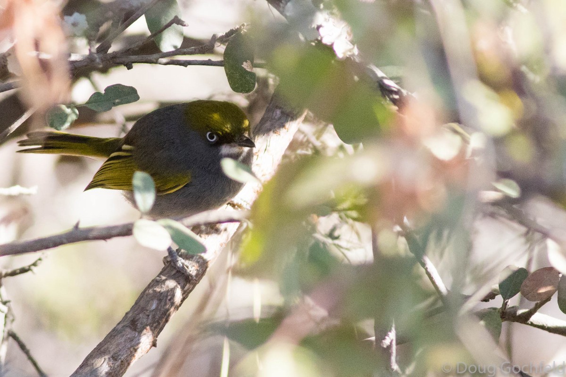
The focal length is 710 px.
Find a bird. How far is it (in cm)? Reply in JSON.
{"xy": [165, 155], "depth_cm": 35.9}
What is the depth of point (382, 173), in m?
0.176
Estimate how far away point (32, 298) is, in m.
0.365
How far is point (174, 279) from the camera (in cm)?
30.3
